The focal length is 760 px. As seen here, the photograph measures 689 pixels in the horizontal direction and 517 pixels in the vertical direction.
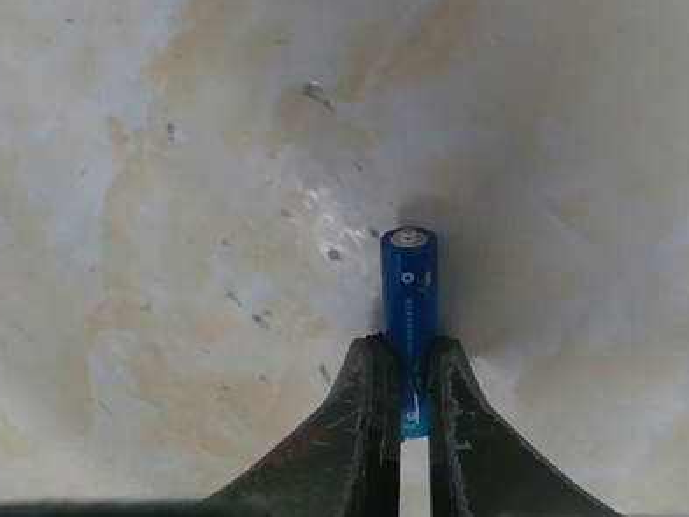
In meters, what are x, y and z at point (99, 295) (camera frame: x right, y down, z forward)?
(-0.053, 0.008, 0.175)

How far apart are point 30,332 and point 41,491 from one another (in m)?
0.056

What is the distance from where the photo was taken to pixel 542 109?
123mm

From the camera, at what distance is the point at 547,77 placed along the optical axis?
120 millimetres

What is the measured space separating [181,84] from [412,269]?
0.054 meters

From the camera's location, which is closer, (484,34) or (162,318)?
(484,34)

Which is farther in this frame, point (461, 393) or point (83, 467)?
point (83, 467)

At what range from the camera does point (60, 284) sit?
0.177m

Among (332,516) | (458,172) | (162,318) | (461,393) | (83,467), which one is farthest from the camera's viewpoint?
(83,467)

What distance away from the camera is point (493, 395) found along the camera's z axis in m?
0.154

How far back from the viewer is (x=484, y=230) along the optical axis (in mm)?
137

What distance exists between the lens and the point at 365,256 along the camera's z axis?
148mm

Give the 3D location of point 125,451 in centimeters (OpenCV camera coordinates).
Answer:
(-5.4, 4.8, 19.8)

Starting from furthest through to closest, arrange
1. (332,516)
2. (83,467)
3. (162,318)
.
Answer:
(83,467)
(162,318)
(332,516)

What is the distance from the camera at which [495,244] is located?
0.137 m

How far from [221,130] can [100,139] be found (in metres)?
0.027

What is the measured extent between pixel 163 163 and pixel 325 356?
0.051 m

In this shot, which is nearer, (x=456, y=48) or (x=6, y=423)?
(x=456, y=48)

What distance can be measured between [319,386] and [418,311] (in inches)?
1.43

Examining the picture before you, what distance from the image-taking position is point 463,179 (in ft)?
0.437

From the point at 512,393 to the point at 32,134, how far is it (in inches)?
4.32

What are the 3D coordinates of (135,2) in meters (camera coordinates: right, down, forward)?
(-0.036, -0.045, 0.138)

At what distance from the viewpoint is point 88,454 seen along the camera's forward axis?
203 mm
